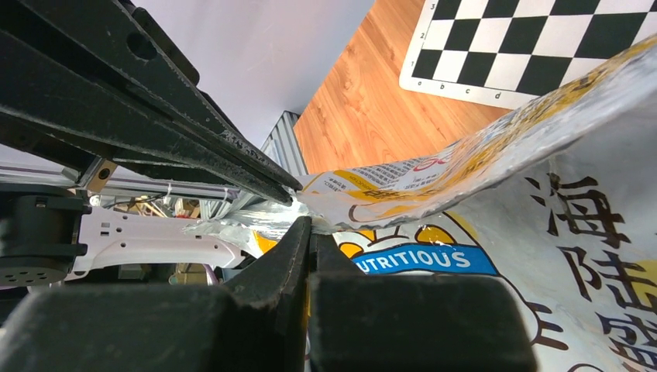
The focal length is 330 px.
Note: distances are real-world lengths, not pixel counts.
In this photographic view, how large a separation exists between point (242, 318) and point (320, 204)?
100 millimetres

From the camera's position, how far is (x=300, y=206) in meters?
0.145

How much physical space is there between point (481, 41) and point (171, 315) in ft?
1.399

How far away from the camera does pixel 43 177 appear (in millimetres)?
638

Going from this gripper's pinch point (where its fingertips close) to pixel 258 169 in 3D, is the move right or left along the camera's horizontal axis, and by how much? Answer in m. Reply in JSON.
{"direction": "left", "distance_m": 0.021}

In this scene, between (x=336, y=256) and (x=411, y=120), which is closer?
(x=336, y=256)

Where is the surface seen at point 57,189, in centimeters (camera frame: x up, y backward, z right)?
(-0.6, -36.4, -29.6)

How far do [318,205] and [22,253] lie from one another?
13.54 inches

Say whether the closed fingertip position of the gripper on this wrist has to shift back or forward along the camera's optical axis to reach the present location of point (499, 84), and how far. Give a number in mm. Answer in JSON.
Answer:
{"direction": "forward", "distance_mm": 200}

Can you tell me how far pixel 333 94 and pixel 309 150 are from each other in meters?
0.117

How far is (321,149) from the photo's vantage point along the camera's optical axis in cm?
61.0

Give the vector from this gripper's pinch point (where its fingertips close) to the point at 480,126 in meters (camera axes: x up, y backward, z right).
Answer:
(0.081, -0.214, 0.176)

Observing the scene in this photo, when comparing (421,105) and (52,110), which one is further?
(421,105)

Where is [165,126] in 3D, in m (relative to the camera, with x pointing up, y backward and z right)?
(0.020, -0.116, -0.056)

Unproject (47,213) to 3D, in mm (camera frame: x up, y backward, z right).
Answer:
(-31, -344, -291)

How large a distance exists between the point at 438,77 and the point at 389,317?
1.416 ft

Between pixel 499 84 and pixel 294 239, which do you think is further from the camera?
pixel 499 84

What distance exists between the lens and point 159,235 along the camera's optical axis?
1.362ft

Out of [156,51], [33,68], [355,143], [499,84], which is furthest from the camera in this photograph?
[355,143]

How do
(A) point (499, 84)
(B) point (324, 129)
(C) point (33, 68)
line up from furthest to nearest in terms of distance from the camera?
(B) point (324, 129) > (A) point (499, 84) > (C) point (33, 68)

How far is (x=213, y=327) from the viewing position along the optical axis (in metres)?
0.036

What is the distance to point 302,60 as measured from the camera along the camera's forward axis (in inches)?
25.29

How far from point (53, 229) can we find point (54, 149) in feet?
0.890

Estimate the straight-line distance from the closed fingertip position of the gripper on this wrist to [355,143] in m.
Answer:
0.395

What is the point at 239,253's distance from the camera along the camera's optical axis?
1.568 ft

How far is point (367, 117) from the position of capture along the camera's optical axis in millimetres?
515

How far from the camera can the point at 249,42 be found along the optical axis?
0.581 m
